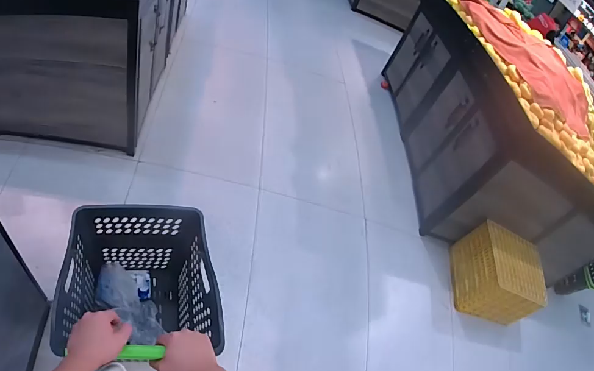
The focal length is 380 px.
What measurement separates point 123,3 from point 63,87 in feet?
1.688

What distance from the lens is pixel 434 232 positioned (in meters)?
2.169

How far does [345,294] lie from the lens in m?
1.701

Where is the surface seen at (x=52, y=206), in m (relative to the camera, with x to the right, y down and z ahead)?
(-1.115, 0.060, 1.469)

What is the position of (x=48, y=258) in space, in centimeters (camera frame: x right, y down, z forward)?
(-111.1, 30.3, 139.9)

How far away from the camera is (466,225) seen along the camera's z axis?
2048mm

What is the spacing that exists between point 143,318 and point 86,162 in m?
0.858

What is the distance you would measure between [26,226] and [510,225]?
266.3cm

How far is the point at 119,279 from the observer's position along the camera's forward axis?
1182 millimetres

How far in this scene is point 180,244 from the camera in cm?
118.1

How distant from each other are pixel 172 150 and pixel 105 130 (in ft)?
1.241

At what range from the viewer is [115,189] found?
5.166 ft

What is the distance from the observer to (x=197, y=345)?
51.2 cm

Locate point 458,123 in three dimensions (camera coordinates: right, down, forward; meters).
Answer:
(0.958, -0.391, 2.031)

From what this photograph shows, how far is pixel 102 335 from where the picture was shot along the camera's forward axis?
455mm

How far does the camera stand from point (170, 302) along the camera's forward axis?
126.4cm
